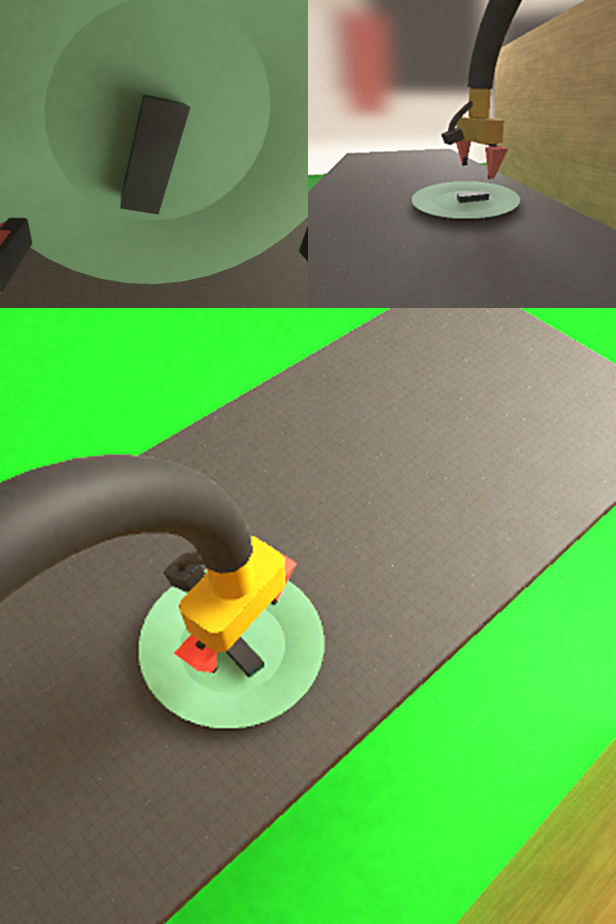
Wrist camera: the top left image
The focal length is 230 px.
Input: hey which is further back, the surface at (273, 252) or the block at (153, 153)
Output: the surface at (273, 252)
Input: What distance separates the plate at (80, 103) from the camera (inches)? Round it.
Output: about 5 in
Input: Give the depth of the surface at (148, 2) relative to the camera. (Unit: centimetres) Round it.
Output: about 12 cm
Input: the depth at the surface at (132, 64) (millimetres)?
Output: about 128 mm
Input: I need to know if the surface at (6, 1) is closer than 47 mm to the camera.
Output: no
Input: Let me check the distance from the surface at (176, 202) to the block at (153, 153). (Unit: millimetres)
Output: about 51 mm
